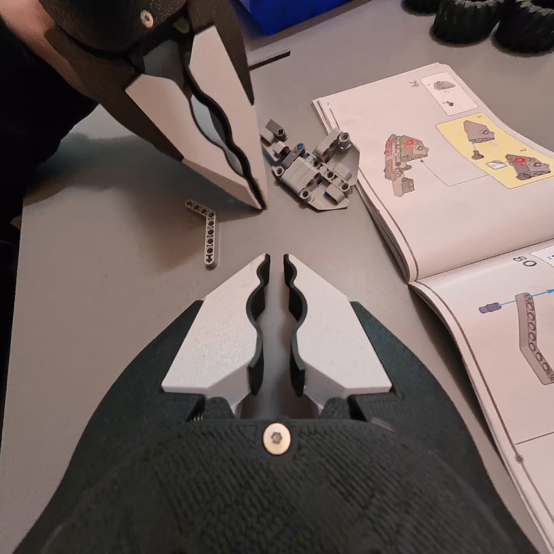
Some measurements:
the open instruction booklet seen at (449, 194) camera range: 16.1 cm
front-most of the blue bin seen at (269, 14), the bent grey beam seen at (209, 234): The bent grey beam
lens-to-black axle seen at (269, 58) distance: 25.7 cm
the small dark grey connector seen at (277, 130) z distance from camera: 19.3 cm
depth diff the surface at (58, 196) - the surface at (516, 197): 7.7 cm
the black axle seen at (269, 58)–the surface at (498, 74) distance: 22.0 cm
